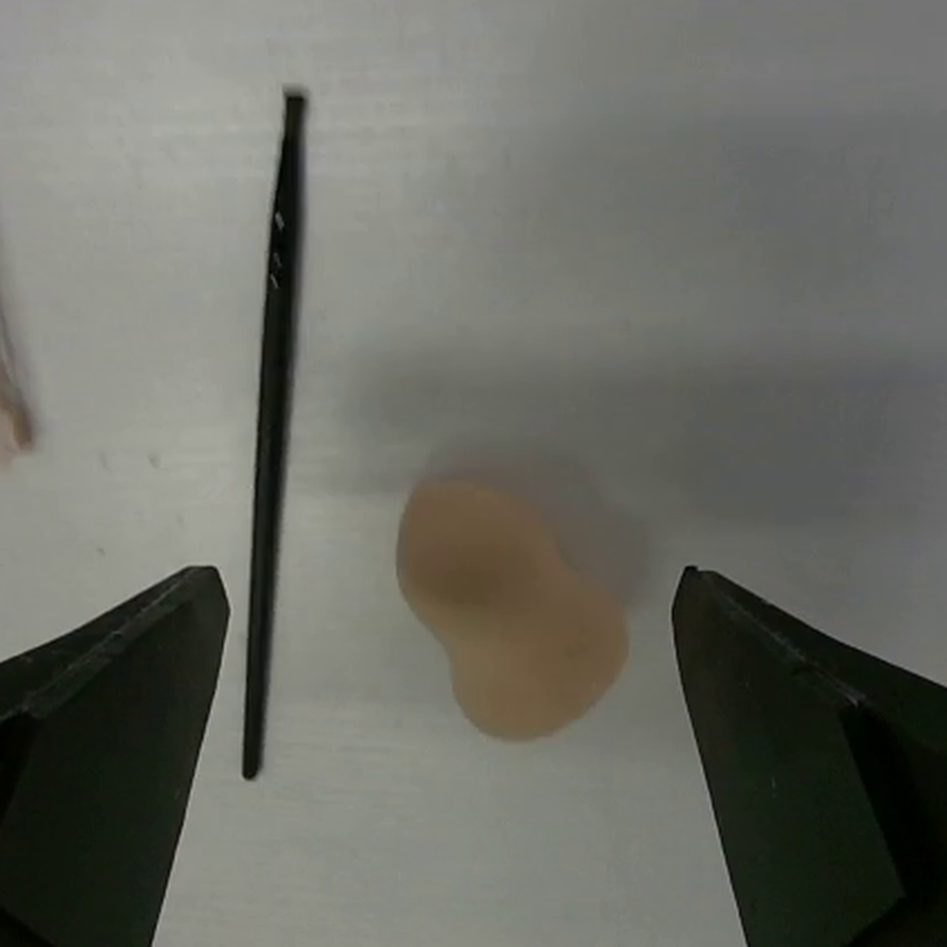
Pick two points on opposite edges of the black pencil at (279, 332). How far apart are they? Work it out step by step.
Actual size ≈ 16.4 cm
Endpoints: (248, 778), (296, 88)
Size in the image = √((296 - 248)² + (778 - 88)²) = 692 px
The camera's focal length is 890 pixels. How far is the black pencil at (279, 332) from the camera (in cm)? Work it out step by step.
Distance = focal length · actual size / size in the image = 890 · 16.4 / 692 = 21.1 cm
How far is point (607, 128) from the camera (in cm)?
17.0
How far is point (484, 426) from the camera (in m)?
0.191
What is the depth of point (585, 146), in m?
0.171
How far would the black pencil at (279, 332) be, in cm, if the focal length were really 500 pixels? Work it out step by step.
Distance = focal length · actual size / size in the image = 500 · 16.4 / 692 = 11.8 cm
